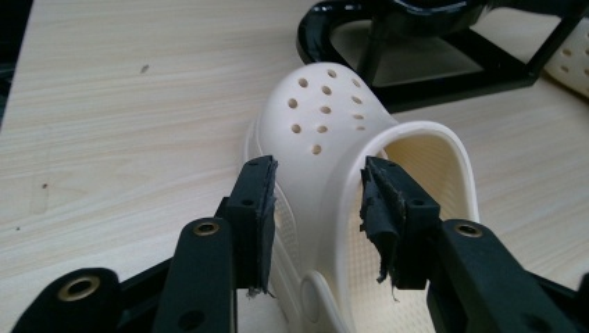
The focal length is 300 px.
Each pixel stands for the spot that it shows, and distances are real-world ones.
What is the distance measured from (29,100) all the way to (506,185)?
1.363 feet

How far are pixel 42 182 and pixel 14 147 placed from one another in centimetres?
4.5

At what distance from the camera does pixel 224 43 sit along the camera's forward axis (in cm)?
35.4

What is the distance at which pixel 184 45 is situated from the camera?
1.118 feet

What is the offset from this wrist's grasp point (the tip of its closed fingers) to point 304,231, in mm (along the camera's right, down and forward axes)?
(-5, 19, 12)

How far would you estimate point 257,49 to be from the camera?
0.353 m

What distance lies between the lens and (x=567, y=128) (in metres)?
0.321

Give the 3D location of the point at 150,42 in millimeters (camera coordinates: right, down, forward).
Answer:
(-162, -140, 337)

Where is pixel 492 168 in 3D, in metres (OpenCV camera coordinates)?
(0.177, 0.002, 0.268)

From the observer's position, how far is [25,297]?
16.2 cm

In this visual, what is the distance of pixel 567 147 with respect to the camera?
0.983 ft

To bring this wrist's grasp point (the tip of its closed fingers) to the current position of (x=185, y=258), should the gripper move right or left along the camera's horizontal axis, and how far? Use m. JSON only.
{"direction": "left", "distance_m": 0.032}

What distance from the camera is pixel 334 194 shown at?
0.370 ft

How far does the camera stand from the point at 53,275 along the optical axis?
0.559ft

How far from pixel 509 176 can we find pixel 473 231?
242mm

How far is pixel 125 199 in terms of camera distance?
20.7 cm

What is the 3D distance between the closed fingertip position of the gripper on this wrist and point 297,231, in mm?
27

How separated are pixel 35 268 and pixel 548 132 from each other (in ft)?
1.463

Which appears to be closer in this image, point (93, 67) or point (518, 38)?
point (93, 67)

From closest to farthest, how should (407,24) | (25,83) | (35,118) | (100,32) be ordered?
1. (407,24)
2. (35,118)
3. (25,83)
4. (100,32)

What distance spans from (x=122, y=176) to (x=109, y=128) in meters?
0.056

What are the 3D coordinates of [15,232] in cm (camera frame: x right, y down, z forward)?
(-17.1, 4.0, 18.3)

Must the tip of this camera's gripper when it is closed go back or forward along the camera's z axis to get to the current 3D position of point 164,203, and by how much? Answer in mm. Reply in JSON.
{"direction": "forward", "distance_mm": 95}

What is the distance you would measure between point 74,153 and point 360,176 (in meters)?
0.224

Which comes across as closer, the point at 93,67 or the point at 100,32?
the point at 93,67

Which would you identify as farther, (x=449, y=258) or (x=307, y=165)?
(x=307, y=165)

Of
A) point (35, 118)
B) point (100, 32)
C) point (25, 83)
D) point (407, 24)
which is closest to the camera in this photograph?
point (407, 24)
